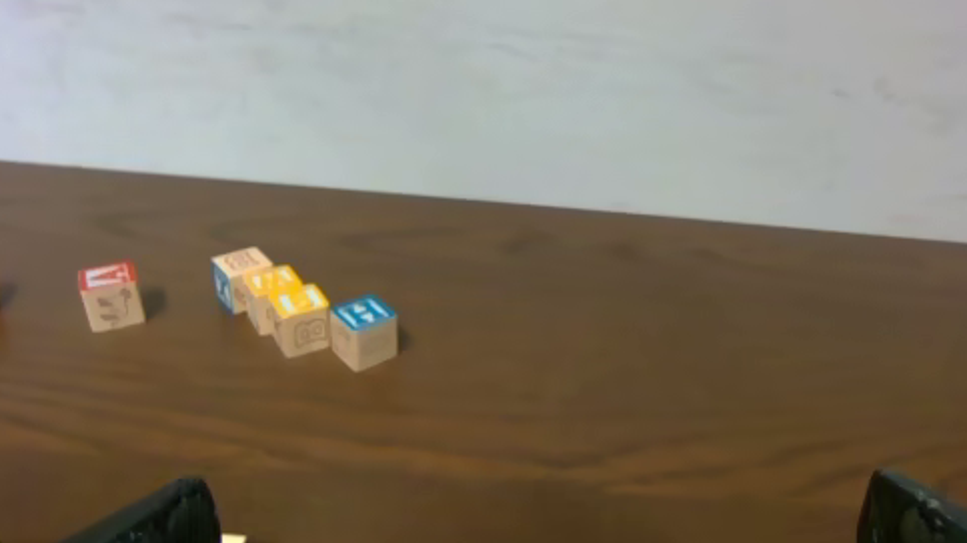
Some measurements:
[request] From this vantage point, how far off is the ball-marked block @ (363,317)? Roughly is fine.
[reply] 0.38 meters
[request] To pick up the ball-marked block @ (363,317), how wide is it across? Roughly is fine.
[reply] 0.04 meters
